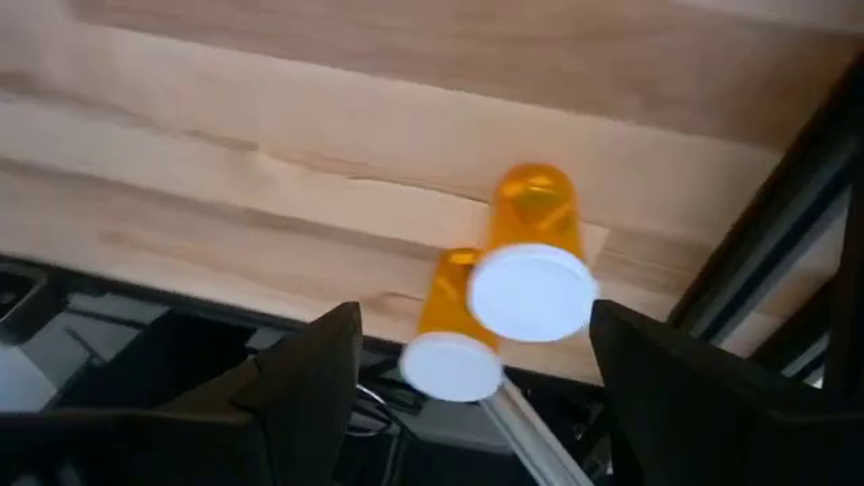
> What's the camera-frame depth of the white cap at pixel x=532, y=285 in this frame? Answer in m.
Close to 0.154m.
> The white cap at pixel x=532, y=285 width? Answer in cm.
I'd say 4.5cm.
